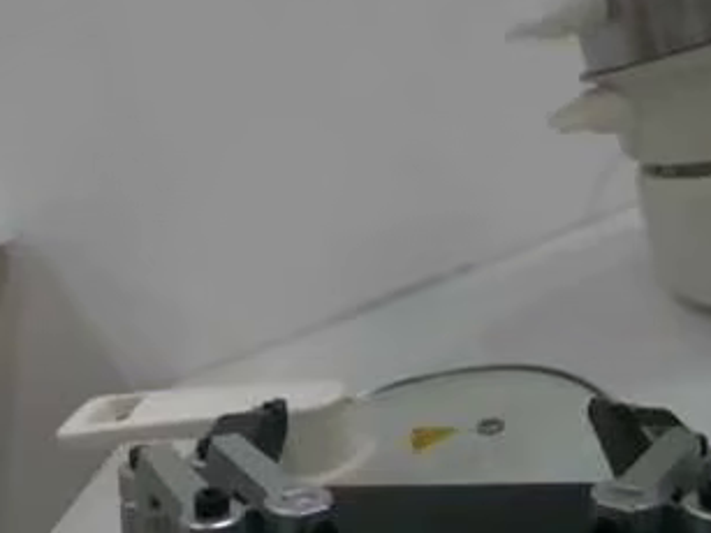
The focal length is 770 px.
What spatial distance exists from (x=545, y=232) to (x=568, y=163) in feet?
0.235

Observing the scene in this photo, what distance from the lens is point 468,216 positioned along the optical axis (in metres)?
0.754

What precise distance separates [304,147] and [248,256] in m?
0.124

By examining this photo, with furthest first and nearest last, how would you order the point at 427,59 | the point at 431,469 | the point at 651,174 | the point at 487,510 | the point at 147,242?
the point at 147,242, the point at 427,59, the point at 651,174, the point at 431,469, the point at 487,510

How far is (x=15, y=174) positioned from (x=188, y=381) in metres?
0.272

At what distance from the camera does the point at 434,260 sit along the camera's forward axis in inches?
30.13

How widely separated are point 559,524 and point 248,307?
0.656 metres

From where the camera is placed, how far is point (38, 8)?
74.9cm

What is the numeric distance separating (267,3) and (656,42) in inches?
18.03

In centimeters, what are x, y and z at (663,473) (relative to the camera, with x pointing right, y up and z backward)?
(6.5, -4.4, -15.9)

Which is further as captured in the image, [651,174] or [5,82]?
[5,82]

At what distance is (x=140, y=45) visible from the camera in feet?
2.454

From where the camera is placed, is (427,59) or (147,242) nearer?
(427,59)

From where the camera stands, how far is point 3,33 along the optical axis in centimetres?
75.7

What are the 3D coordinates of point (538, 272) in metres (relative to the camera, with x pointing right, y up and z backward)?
(0.158, -0.005, -0.653)

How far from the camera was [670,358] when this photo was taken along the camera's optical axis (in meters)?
0.397

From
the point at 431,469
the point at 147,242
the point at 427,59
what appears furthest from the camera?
the point at 147,242

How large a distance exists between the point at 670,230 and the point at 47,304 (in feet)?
2.082

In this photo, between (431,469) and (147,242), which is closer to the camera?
(431,469)

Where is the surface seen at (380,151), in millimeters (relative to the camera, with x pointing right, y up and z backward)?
(26, 113, -749)

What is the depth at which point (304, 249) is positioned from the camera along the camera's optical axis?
0.775 meters

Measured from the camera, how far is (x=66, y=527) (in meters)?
0.530

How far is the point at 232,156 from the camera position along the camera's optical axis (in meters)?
0.762
